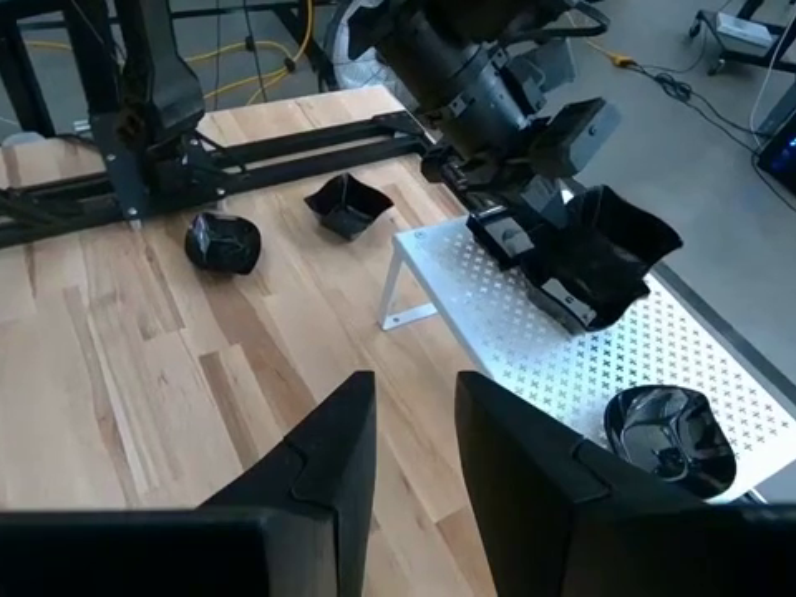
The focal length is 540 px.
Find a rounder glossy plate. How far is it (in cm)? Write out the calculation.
Pixel: (670, 436)
Endpoints: (608, 401), (737, 462)
Apparent span = √((737 − 608)² + (462 − 401)²) = 143 px
Real span ≈ 9.4 cm
Depth = focal length × real span ÷ apparent span = 540 × 9.4 ÷ 143 = 35.5 cm
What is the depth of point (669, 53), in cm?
328.4
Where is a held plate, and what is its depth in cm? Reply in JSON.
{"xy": [597, 249], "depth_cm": 45.2}
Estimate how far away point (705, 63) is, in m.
3.261
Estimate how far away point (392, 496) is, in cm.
49.1
